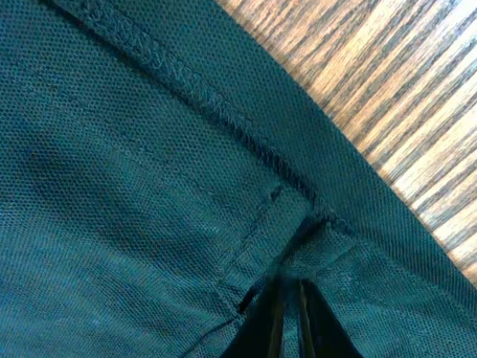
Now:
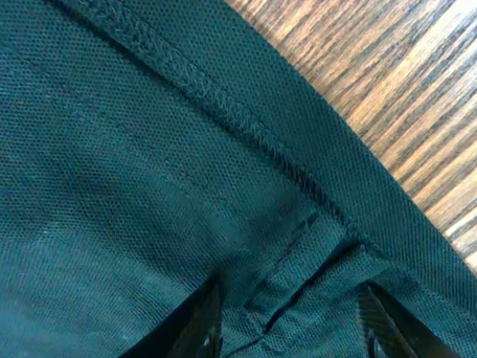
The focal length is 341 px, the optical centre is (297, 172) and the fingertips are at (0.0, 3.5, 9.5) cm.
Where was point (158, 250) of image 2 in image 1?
[121, 230]
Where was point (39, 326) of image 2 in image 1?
[4, 313]
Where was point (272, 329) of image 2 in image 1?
[247, 309]
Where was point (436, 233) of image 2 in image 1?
[402, 207]
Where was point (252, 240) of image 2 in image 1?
[217, 216]
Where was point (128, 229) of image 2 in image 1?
[88, 209]
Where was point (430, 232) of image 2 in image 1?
[396, 206]
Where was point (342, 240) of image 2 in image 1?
[308, 214]
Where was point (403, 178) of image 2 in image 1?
[367, 149]
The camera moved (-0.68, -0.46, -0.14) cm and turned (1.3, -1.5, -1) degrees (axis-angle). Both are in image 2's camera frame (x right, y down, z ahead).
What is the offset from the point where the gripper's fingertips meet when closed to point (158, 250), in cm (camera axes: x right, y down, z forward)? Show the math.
Same point in image 1: (121, 230)
Lens distortion: small
Without the rotation = (121, 230) rotated by (-1.3, 1.5, 1) degrees = (130, 234)
Parallax in x = 130 - 158 = -28 px
Pixels from centre = 130 - 297 = -167 px
Depth = (focal length * move right - pixels from centre * move ahead) / parallax = (341 * (-0.68) - (-167) * (-0.14)) / (-28) = (-231.88 - 23.38) / (-28) = -255.26 / (-28) = 9.1 cm
Right of the camera = (x - centre x) * depth / focal length = (158 - 297) * 9.1 / 341 = -3.7 cm
Down from the camera = (y - centre y) * depth / focal length = (250 - 172) * 9.1 / 341 = 2.1 cm
Offset = (right, down, depth) - fingertips = (-3.7, 2.1, 9.1) - (0.0, 3.5, 9.5) = (-3.7, -1.4, -0.4) cm
If I closed now, would that point be between the fingertips? maybe
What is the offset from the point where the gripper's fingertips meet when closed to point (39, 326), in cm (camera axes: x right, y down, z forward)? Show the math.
Same point in image 1: (4, 313)
Lens distortion: small
Without the rotation = (4, 313) rotated by (-1.3, 1.5, 1) degrees = (14, 314)
Parallax in x = 14 - 39 = -25 px
Pixels from centre = 14 - 297 = -283 px
Depth = (focal length * move right - pixels from centre * move ahead) / parallax = (341 * (-0.68) - (-283) * (-0.14)) / (-25) = (-231.88 - 39.62) / (-25) = -271.5 / (-25) = 10.9 cm
Right of the camera ~ -8.4 cm
Down from the camera ~ 5.0 cm
Offset = (right, down, depth) - fingertips = (-8.4, 5.0, 10.9) - (0.0, 3.5, 9.5) = (-8.4, 1.5, 1.4) cm
If I closed now, would that point be between the fingertips? no
